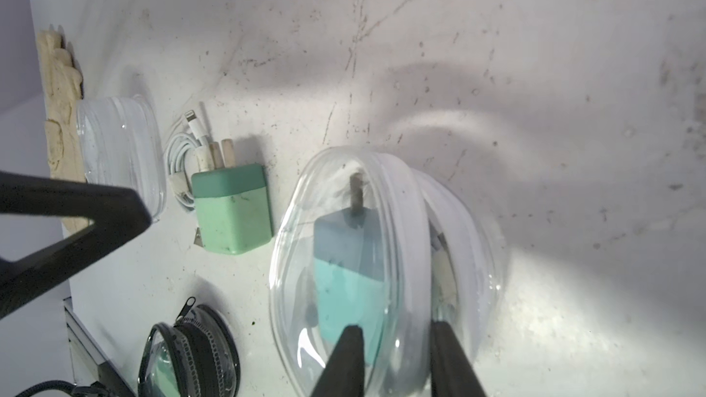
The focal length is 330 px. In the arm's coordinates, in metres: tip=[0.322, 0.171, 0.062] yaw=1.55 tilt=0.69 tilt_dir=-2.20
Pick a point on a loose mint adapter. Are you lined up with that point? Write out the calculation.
Loose mint adapter: pixel (232, 213)
Spot straight below the gripper: (394, 341)
Error right in the picture ≈ -0.122 m
Error up in the picture ≈ 0.012 m
Picture right, in the arm's axes = (cos(yaw), sin(yaw)) = (cos(1.55), sin(1.55)) = (0.021, 1.000)
Picture up, in the arm's axes = (-sin(yaw), cos(yaw)) = (-1.000, 0.021)
Move = error right * picture right + error up * picture up = -0.122 * (0.021, 1.000) + 0.012 * (-1.000, 0.021) = (-0.015, -0.122) m
Goal = tip + move = (0.322, 0.171) + (-0.015, -0.122) = (0.307, 0.049) m
Length of the move = sqrt((-0.015)^2 + (-0.122)^2) = 0.123 m
Lined up (within 0.02 m)? 0.123 >= 0.02, so no
